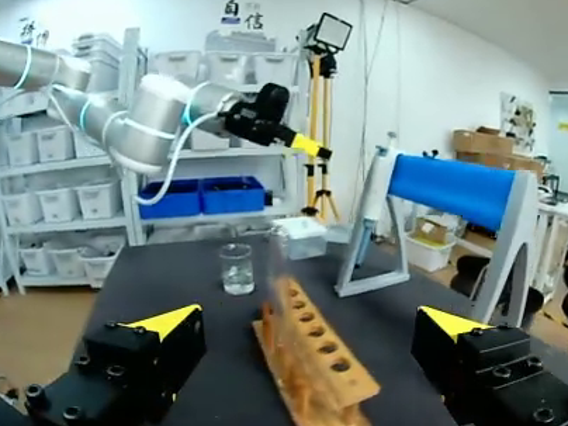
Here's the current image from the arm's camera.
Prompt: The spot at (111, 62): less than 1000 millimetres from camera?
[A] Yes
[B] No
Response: B

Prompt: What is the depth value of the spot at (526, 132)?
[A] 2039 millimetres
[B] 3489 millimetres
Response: B

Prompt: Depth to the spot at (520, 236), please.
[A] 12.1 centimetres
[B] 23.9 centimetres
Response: B

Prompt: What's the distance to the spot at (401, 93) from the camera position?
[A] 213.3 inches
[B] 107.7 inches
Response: B

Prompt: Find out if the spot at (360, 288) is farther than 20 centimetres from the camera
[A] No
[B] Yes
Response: B

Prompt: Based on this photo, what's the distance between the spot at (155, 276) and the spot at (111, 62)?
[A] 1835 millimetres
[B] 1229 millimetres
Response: A

